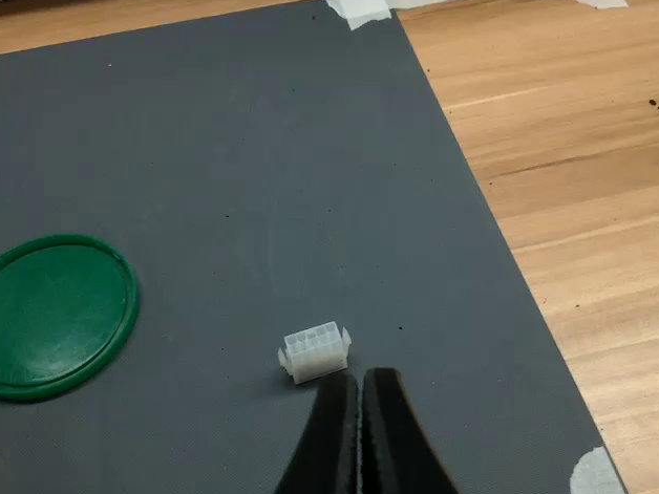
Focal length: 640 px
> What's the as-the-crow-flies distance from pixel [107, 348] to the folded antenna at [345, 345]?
no folded antenna in this image
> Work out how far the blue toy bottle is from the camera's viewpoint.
not in view
